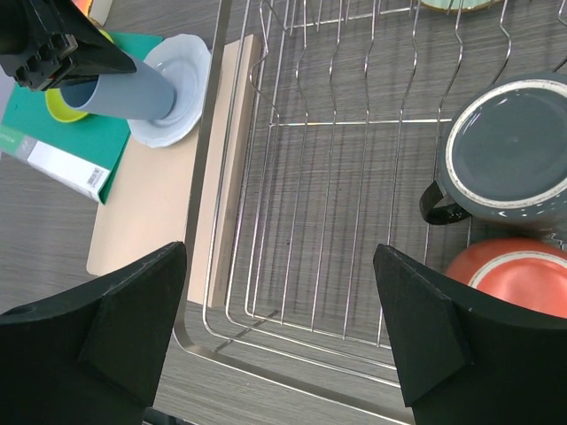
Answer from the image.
the spot at (508, 63) depth - 295 mm
lens-to-spot at (179, 168) distance - 423 mm
the spot at (139, 287) depth from viewpoint - 102 mm
farthest of the spot at (30, 190) and the spot at (539, 202) - the spot at (30, 190)
the spot at (48, 19) z distance from camera - 260 mm
the spot at (34, 386) z distance from camera - 63 mm
est. distance the spot at (539, 202) to the spot at (48, 19) - 348 mm
